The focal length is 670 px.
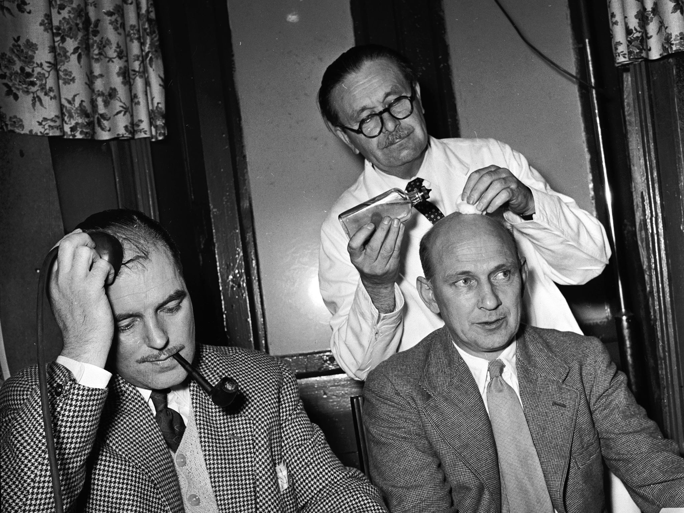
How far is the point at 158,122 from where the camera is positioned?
3.21 m

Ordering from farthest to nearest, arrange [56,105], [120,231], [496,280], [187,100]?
[187,100] → [56,105] → [496,280] → [120,231]

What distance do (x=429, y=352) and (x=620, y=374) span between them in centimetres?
56

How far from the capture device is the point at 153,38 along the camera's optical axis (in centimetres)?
321

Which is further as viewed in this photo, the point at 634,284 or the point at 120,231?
the point at 634,284

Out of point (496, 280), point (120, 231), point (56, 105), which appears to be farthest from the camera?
point (56, 105)

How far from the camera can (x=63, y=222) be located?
9.48ft

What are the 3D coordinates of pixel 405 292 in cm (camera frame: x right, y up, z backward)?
(23, -13, -240)

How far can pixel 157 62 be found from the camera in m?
3.20

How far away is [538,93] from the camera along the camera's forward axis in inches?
135

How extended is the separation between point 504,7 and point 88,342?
287cm

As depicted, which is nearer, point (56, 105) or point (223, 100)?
point (56, 105)

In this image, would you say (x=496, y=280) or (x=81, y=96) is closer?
(x=496, y=280)

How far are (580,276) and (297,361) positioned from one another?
157 cm

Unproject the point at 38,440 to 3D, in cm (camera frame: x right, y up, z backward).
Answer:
(-58, -35, -128)

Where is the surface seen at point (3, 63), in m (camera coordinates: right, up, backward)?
(-1.34, 0.77, -2.66)

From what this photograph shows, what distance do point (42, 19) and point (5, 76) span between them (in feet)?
1.08

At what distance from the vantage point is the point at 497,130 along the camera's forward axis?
11.3ft

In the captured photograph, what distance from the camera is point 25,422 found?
1294 millimetres

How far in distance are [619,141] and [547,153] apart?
36 cm

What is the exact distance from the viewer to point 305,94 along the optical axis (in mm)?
3430

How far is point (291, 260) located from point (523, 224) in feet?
5.10

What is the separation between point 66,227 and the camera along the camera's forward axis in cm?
290
